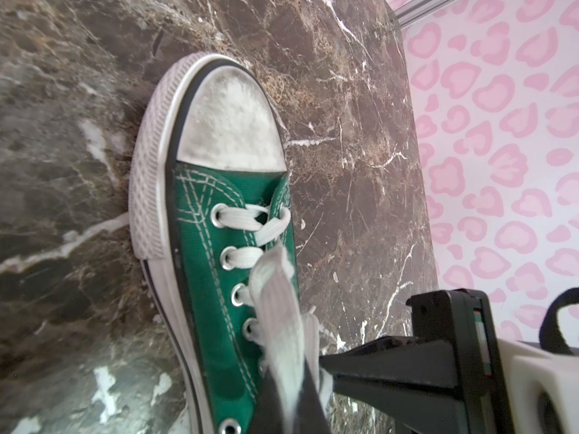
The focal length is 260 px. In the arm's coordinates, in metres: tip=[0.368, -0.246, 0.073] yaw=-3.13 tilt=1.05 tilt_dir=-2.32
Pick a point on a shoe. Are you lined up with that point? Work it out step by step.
Shoe: at (205, 261)
Where the gripper would land if lowered straight down: (233, 349)
Offset right in the picture ≈ -0.016 m
Offset up in the picture ≈ 0.034 m
Picture right, in the arm's axes = (cos(yaw), sin(yaw)) = (cos(-3.13), sin(-3.13)) = (-1.000, -0.012)
Picture up, in the arm's axes = (-sin(yaw), cos(yaw)) = (0.012, -1.000)
Move = offset right × picture right + offset up × picture up = -0.016 × (-1.000, -0.012) + 0.034 × (0.012, -1.000) = (0.016, -0.034) m
Target = tip + move = (0.368, -0.246) + (0.016, -0.034) = (0.384, -0.280) m
Length of the move = √(0.016² + (-0.034)²) = 0.038 m
Lined up (within 0.02 m)? 0.038 ≥ 0.02, so no
